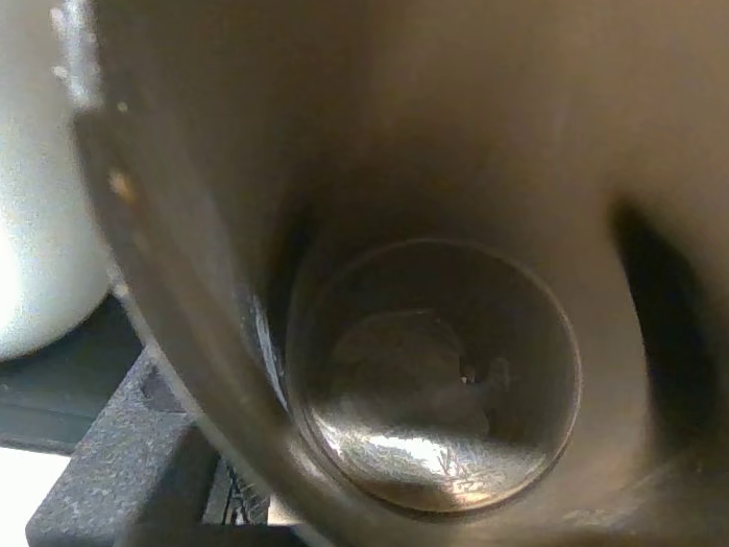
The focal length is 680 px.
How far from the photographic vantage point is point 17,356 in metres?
0.164

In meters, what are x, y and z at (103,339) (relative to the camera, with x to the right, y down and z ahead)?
(-0.064, 0.016, 0.171)

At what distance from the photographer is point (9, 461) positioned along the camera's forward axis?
15.0 cm

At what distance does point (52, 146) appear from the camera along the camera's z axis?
0.443 ft

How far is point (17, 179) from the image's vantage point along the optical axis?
13.1 centimetres

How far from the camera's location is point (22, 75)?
0.395 feet

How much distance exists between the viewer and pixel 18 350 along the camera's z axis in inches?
6.31

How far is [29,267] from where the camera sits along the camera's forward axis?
14.3 cm

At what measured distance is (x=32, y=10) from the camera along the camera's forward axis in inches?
4.55

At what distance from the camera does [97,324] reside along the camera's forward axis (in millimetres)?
174
